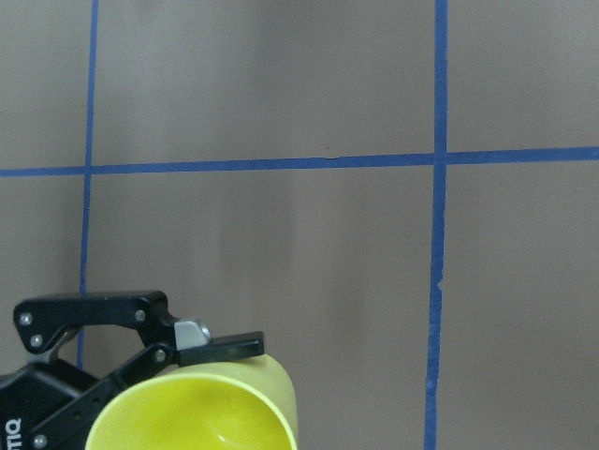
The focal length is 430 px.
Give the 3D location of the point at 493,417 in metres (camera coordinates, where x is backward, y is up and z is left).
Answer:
(-0.336, -0.152, -0.152)

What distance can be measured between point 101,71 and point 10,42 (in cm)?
17.7

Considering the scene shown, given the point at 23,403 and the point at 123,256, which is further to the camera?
the point at 123,256

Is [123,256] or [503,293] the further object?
[123,256]

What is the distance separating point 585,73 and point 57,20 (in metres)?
0.577

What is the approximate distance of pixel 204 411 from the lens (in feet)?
0.720

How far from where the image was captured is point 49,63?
54.1 cm

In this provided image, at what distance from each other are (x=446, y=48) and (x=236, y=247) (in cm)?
26.1

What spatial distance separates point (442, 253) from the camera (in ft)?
1.164

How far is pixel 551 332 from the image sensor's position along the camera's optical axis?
32.3 centimetres

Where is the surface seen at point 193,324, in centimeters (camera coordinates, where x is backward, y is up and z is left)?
(-19.8, -4.6, 4.9)

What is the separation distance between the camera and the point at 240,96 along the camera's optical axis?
1.419ft

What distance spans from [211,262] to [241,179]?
0.090 meters

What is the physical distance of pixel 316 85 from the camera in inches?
15.80

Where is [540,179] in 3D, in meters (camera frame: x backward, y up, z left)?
(-0.329, 0.034, -0.184)

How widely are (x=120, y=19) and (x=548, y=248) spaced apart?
501 millimetres

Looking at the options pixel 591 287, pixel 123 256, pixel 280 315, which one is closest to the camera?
pixel 591 287

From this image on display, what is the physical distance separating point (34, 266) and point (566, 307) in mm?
576

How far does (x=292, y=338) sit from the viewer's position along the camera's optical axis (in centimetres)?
40.4

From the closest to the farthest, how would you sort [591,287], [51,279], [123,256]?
[591,287] → [123,256] → [51,279]

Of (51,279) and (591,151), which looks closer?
(591,151)

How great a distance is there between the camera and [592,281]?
314 mm

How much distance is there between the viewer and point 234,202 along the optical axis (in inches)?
17.01
